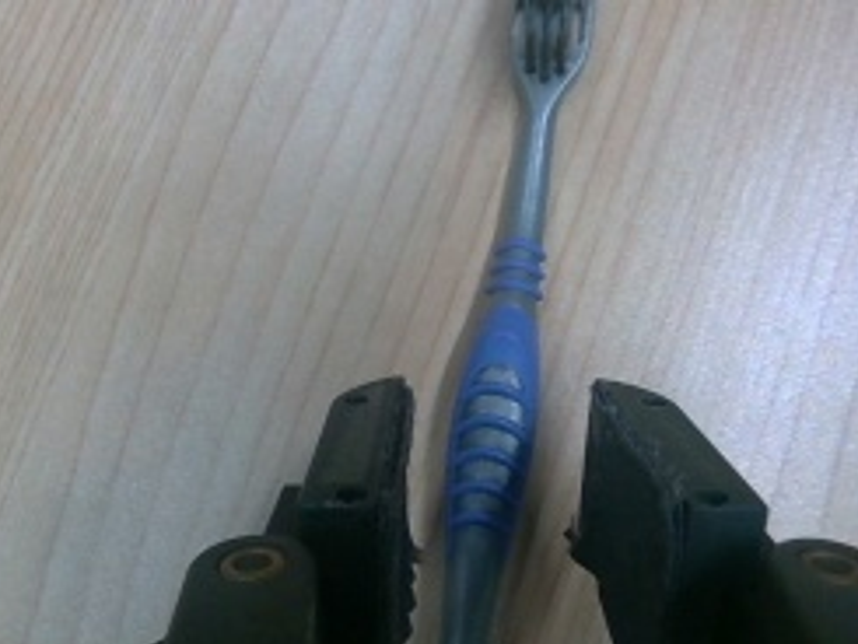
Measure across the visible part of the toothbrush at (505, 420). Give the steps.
Physical size ≈ 1.3 cm
Edges: (452, 413), (535, 425)
Size in pixels = √((535 - 452)² + (425 - 413)²) = 84 px
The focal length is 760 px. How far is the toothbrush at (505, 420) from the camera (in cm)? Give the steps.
Depth = focal length × physical size / size in pixels = 760 × 1.3 / 84 = 11.8 cm
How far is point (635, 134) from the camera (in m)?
0.13
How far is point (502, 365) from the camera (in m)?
0.11
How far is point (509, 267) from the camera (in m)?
0.12
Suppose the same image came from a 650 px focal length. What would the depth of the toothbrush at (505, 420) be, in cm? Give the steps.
Depth = focal length × physical size / size in pixels = 650 × 1.3 / 84 = 10.1 cm
